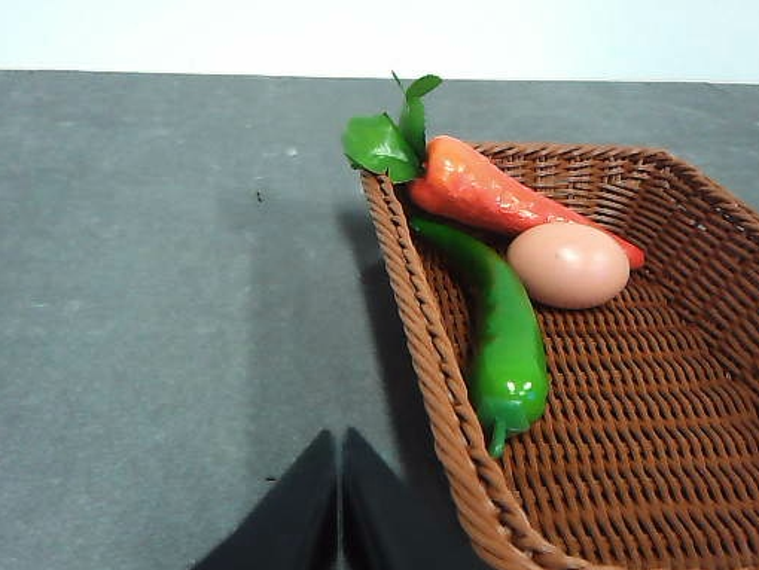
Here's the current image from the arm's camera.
[request] Would someone who claims the green pepper seen at (509, 381) lies left of the image centre be mistaken?
[reply] yes
[request] Sweeping upward from the bottom border of the picture, would the red-orange carrot be reached after the green pepper seen at (509, 381)?
[reply] yes
